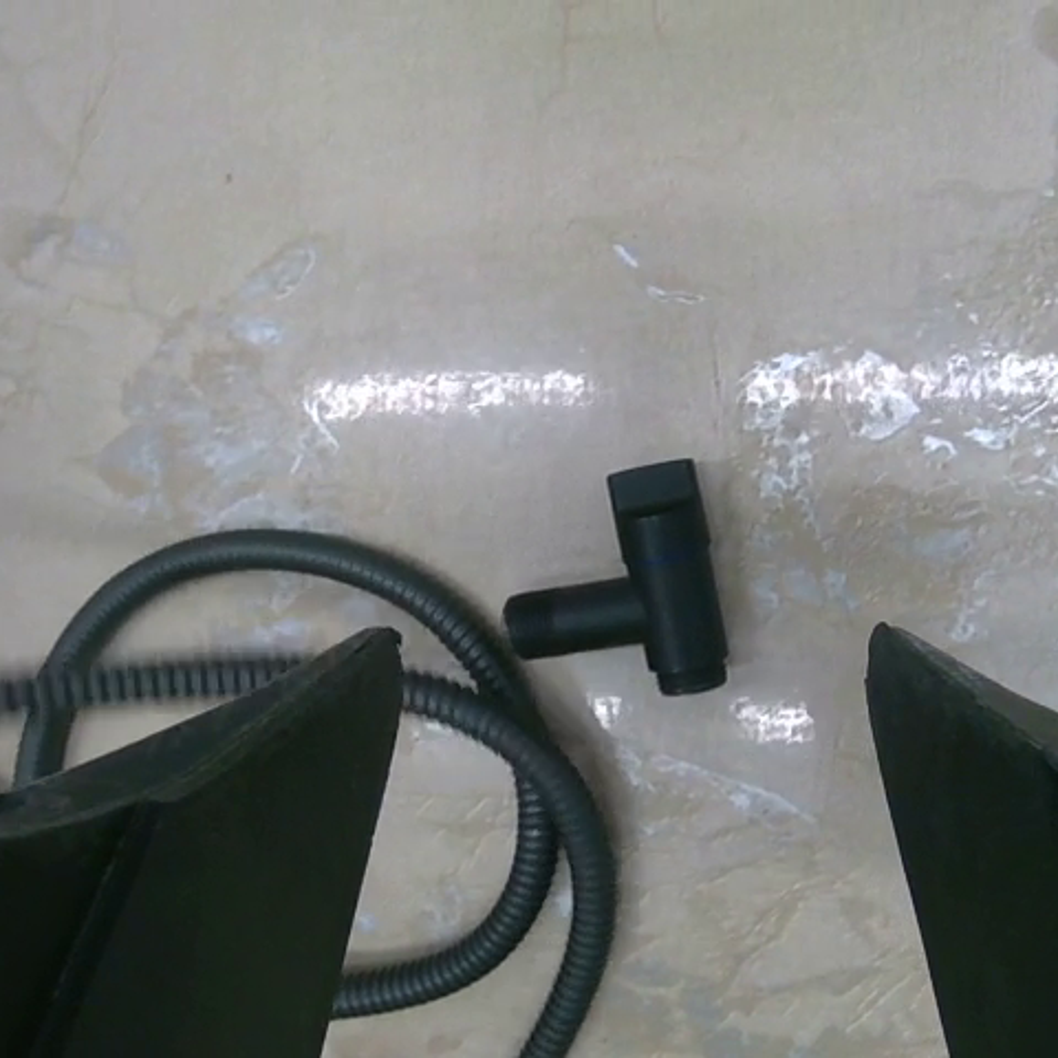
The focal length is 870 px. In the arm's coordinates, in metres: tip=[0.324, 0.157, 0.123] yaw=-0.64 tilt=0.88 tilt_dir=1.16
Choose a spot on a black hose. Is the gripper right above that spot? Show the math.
Black hose: at (497, 715)
Where the gripper would land: (734, 595)
Error right in the picture ≈ -0.069 m
Error up in the picture ≈ -0.036 m
Picture right, in the arm's axes = (cos(yaw), sin(yaw)) = (cos(-0.64), sin(-0.64)) = (0.802, -0.597)
Picture up, in the arm's axes = (-sin(yaw), cos(yaw)) = (0.597, 0.802)
Move = error right · picture right + error up · picture up = -0.069 · (0.802, -0.597) + (-0.036) · (0.597, 0.802) = (-0.077, 0.012) m
New position = tip + move = (0.324, 0.157) + (-0.077, 0.012) = (0.247, 0.169) m
Distance to move = √((-0.077)² + 0.012²) = 0.078 m
Lined up (within 0.02 m)? 0.078 ≥ 0.02, so no
